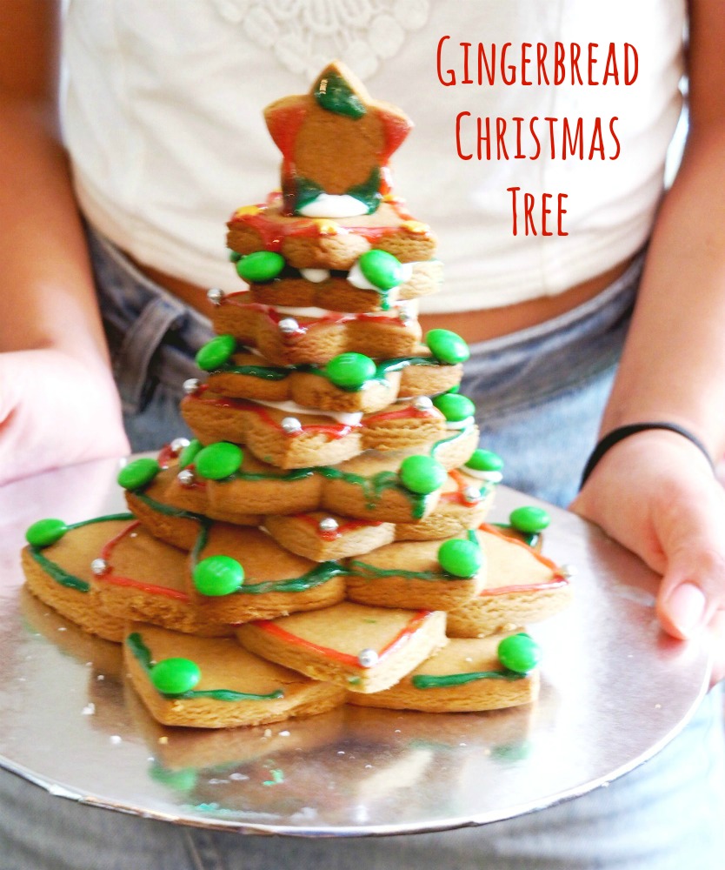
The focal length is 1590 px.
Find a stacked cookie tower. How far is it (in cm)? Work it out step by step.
Position in the image: (318, 471)
Edge pixels: (302, 711), (344, 69)
Apparent size = sqrt((344 - 302)^2 + (711 - 69)^2) = 643 px
True size ≈ 20.3 cm
Distance from the camera = focal length * true size / apparent size = 1590 * 20.3 / 643 = 50.2 cm
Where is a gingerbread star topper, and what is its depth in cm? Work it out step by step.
Position in the image: (335, 146)
Edge pixels: (329, 216), (341, 64)
Apparent size = sqrt((341 - 329)^2 + (216 - 64)^2) = 152 px
True size ≈ 4.8 cm
Distance from the camera = focal length * true size / apparent size = 1590 * 4.8 / 152 = 50.2 cm
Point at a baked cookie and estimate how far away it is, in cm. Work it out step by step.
Position in the image: (317, 485)
Edge pixels: (132, 491), (487, 491)
Apparent size = 487 - 132 = 355 px
True size ≈ 11.1 cm
Distance from the camera = focal length * true size / apparent size = 1590 * 11.1 / 355 = 49.7 cm
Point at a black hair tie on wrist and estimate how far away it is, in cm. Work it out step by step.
Position in the image: (633, 431)
Edge pixels: (591, 453), (695, 436)
Apparent size = sqrt((695 - 591)^2 + (453 - 436)^2) = 105 px
True size ≈ 4.3 cm
Distance from the camera = focal length * true size / apparent size = 1590 * 4.3 / 105 = 65.1 cm
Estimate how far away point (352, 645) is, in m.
0.490
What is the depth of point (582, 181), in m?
0.679
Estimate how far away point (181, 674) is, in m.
0.482
